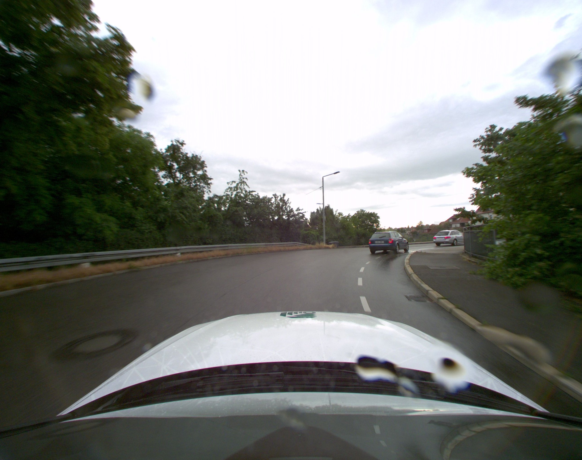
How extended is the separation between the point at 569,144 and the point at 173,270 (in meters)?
10.9

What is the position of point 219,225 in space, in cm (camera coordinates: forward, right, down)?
(1833, -632, -24)

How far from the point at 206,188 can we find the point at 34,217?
493 inches

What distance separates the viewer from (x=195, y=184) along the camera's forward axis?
18.7 m

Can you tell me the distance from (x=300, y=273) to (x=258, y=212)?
43.6 feet

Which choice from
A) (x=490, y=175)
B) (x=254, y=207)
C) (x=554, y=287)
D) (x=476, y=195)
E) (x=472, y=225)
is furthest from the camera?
(x=254, y=207)

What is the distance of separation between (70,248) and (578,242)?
16.7 m

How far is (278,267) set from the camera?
9.04 metres

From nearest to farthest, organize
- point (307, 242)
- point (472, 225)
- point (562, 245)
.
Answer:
1. point (562, 245)
2. point (472, 225)
3. point (307, 242)

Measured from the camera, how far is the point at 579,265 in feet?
14.9

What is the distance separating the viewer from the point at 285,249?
19718mm

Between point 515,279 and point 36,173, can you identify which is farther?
point 36,173

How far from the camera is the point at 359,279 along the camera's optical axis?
656 cm

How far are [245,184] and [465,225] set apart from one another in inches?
654

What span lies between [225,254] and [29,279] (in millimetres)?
8552

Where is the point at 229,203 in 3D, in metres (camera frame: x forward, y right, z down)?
(21.96, -6.62, -2.50)

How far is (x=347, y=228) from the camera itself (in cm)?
2975

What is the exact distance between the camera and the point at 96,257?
743 cm

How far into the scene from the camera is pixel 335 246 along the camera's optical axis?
25.2 meters

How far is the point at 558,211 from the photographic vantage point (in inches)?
239

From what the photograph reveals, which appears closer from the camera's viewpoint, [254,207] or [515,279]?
[515,279]

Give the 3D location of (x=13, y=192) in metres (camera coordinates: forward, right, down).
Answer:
(7.01, -9.07, -1.15)

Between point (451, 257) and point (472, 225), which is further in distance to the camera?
point (451, 257)
